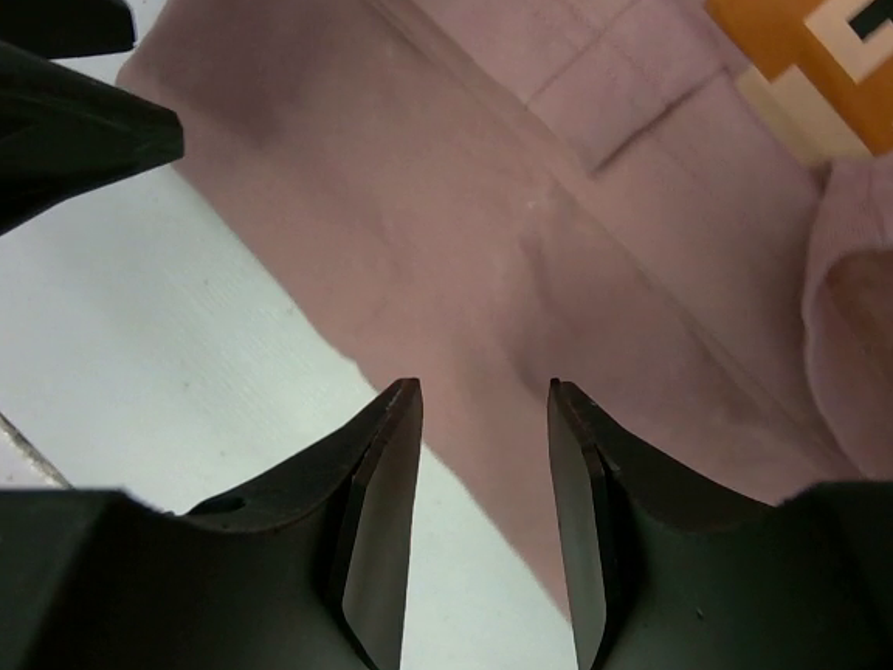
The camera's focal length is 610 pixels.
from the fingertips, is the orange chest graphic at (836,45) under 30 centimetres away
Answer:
yes
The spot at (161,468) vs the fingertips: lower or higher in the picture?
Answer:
lower
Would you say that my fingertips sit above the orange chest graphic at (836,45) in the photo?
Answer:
no
